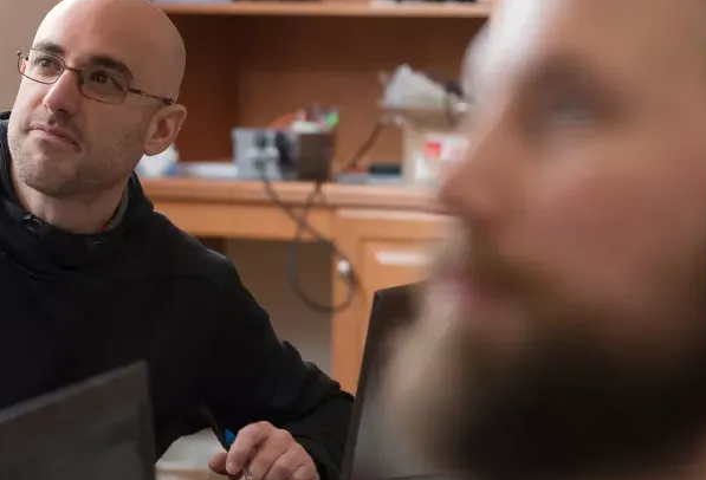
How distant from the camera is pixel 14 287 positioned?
85.9 inches

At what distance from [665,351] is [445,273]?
102 mm

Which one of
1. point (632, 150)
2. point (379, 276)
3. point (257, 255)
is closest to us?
point (632, 150)

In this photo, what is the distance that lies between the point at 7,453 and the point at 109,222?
143cm

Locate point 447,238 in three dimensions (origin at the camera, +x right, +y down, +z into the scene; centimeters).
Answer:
(4, 0, 73)

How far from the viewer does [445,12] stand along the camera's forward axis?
135 inches

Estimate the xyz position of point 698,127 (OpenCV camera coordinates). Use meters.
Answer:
(0.14, -0.05, 0.68)

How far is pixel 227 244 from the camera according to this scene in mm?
4063

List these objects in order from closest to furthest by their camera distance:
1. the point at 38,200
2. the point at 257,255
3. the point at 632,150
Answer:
the point at 632,150, the point at 38,200, the point at 257,255

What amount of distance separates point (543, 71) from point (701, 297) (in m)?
0.12

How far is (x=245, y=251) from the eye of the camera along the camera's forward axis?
4085 millimetres

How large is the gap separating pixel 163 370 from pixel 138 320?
0.08m

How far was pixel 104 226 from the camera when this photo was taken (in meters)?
2.35

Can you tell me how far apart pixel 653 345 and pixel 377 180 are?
2863mm

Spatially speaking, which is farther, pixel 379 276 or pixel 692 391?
pixel 379 276

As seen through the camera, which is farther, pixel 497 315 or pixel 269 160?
pixel 269 160

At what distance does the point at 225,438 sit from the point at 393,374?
151cm

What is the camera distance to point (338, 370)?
3.47 m

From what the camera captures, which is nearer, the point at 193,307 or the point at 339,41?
the point at 193,307

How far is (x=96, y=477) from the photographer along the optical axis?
1.07m

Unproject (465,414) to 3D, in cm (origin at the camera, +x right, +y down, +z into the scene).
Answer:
(5, 8, 71)

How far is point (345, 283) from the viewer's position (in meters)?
3.48

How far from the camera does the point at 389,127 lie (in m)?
3.97
